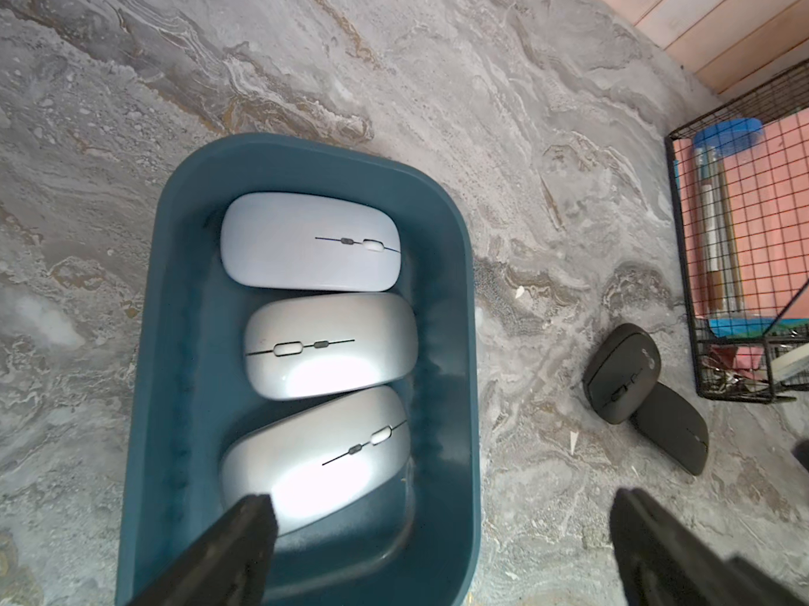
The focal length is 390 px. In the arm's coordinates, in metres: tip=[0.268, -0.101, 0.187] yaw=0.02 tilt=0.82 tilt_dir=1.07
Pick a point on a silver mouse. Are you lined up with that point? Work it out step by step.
Silver mouse: pixel (326, 455)
Where the gripper would land if lowered straight down: (318, 431)
Error right in the picture: about 0.006 m
Error up in the picture: about -0.012 m
Picture right, in the arm's axes = (cos(yaw), sin(yaw)) = (cos(0.02), sin(0.02)) = (1.000, 0.020)
Picture up, in the arm's axes = (-sin(yaw), cos(yaw)) = (-0.020, 1.000)
Move = error right * picture right + error up * picture up = 0.006 * (1.000, 0.020) + (-0.012) * (-0.020, 1.000) = (0.006, -0.012) m
Target = tip + move = (0.268, -0.101) + (0.006, -0.012) = (0.274, -0.113) m
Distance to move = sqrt(0.006^2 + (-0.012)^2) = 0.013 m
Lined up (within 0.02 m)? 0.013 < 0.02, so yes
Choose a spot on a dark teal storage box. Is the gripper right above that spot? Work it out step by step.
Dark teal storage box: pixel (384, 562)
Where the gripper would land if lowered straight down: (318, 431)
Error right in the picture: about 0.050 m
Error up in the picture: about -0.080 m
Picture right, in the arm's axes = (cos(yaw), sin(yaw)) = (cos(0.02), sin(0.02)) = (1.000, 0.020)
Picture up, in the arm's axes = (-sin(yaw), cos(yaw)) = (-0.020, 1.000)
Move = error right * picture right + error up * picture up = 0.050 * (1.000, 0.020) + (-0.080) * (-0.020, 1.000) = (0.052, -0.079) m
Target = tip + move = (0.268, -0.101) + (0.052, -0.079) = (0.320, -0.180) m
Distance to move = sqrt(0.052^2 + (-0.079)^2) = 0.095 m
Lined up (within 0.02 m)? 0.095 >= 0.02, so no
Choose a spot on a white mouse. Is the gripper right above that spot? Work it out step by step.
White mouse: pixel (295, 241)
Where the gripper would land if lowered straight down: (318, 431)
Error right in the picture: about -0.020 m
Error up in the picture: about 0.104 m
Picture right, in the arm's axes = (cos(yaw), sin(yaw)) = (cos(0.02), sin(0.02)) = (1.000, 0.020)
Picture up, in the arm's axes = (-sin(yaw), cos(yaw)) = (-0.020, 1.000)
Move = error right * picture right + error up * picture up = -0.020 * (1.000, 0.020) + 0.104 * (-0.020, 1.000) = (-0.022, 0.104) m
Target = tip + move = (0.268, -0.101) + (-0.022, 0.104) = (0.246, 0.003) m
Distance to move = sqrt((-0.022)^2 + 0.104^2) = 0.106 m
Lined up (within 0.02 m)? 0.106 >= 0.02, so no
